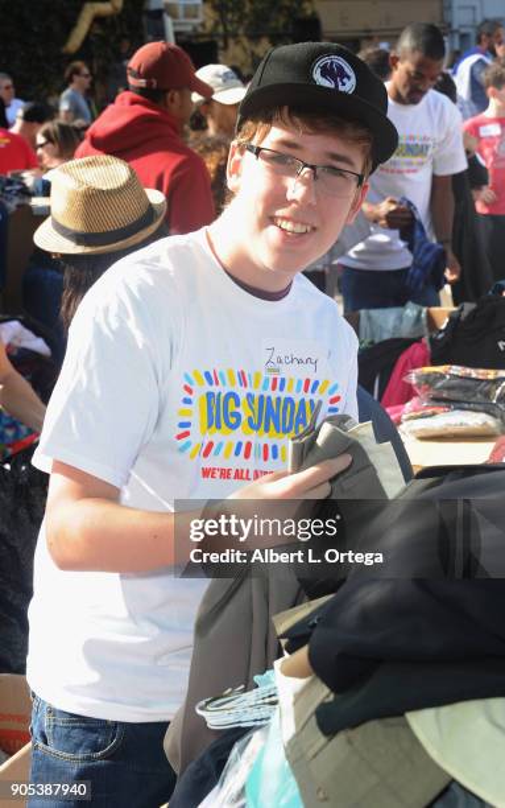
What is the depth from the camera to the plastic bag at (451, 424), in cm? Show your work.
Opposite edges: (400, 426), (501, 425)
True size parallel to the image plane ≈ 30.1 cm
Size in pixels = √((501 − 400)² + (426 − 425)²) = 101 px
Focal length ≈ 1140 px
Distance = focal length × true size / size in pixels = 1140 × 30.1 / 101 = 339.7 cm
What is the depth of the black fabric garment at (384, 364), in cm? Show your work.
Opposite edges: (417, 339), (379, 401)
True size parallel to the image plane ≈ 27.2 cm
Size in pixels = √((417 − 379)² + (401 − 339)²) = 73 px
Distance = focal length × true size / size in pixels = 1140 × 27.2 / 73 = 424.8 cm
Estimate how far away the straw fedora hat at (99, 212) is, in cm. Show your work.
Opposite edges: (41, 223), (165, 222)
True size parallel to the image plane ≈ 35.8 cm
Size in pixels = √((165 − 41)² + (223 − 222)²) = 124 px
Distance = focal length × true size / size in pixels = 1140 × 35.8 / 124 = 329.1 cm
